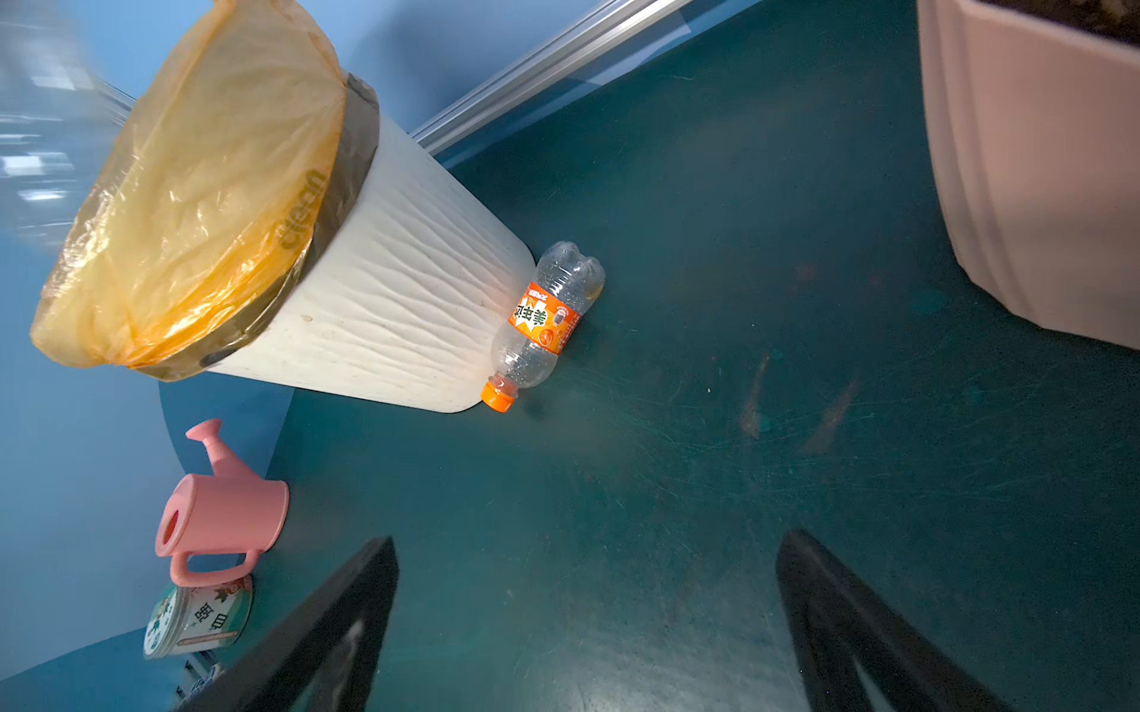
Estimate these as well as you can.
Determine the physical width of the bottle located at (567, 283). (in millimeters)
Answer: About 52 millimeters, judging by the image.
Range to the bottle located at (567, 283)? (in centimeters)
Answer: Roughly 35.1 centimeters from the viewpoint.
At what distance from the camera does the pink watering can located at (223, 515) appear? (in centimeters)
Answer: 53.4 centimeters, roughly.
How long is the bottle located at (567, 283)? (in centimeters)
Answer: I'd say 15.2 centimeters.
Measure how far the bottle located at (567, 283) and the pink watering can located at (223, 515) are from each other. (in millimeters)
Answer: 566 millimeters or so.
